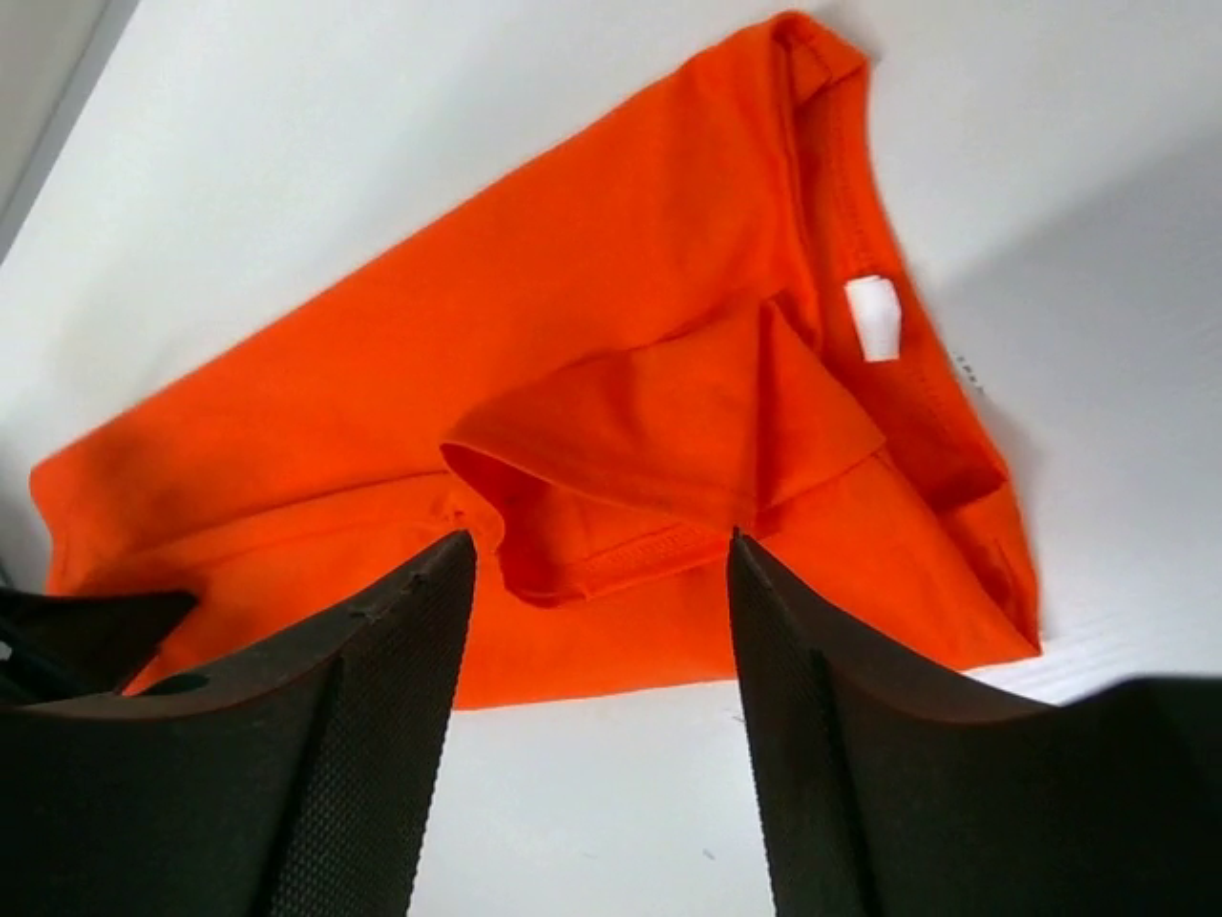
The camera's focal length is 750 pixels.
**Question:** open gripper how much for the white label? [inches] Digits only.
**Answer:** 0.6

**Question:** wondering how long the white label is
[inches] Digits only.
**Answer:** 1.1

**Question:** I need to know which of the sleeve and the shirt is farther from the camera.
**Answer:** shirt

